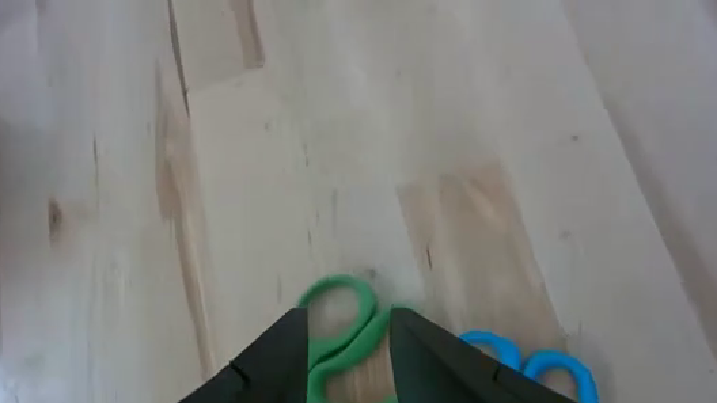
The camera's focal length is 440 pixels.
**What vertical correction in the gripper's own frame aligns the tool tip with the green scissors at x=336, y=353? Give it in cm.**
4.4 cm down

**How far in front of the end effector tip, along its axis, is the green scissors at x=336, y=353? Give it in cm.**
5.5 cm

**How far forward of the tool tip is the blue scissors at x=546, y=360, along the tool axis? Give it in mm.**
37 mm

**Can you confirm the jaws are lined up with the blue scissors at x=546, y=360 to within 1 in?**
No

